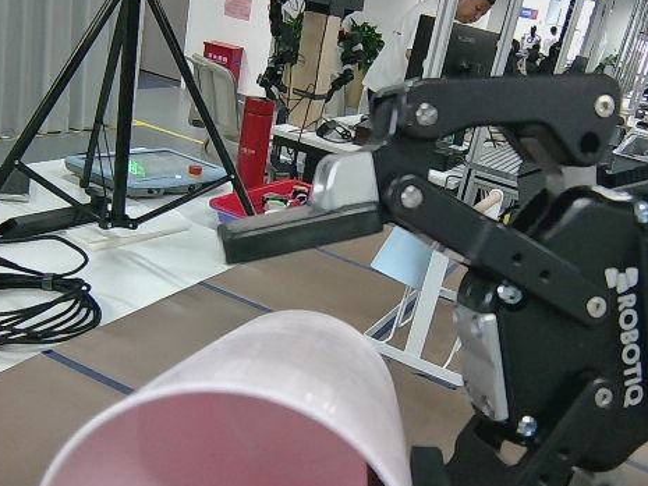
Please compute the straight-line distance between point (346, 449) and point (526, 326). Report lengths in inches. Return JSON. -> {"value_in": 2.6}
What's the length of the vector from point (4, 205) to point (473, 422) in inches? Return JSON. -> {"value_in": 45.5}
I'm wondering how far point (400, 114) is from point (137, 449). Report lengths in inches. Return JSON. -> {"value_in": 4.0}
Does point (526, 326) appear closer to the camera than point (13, 387) in this picture? Return JSON. -> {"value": true}
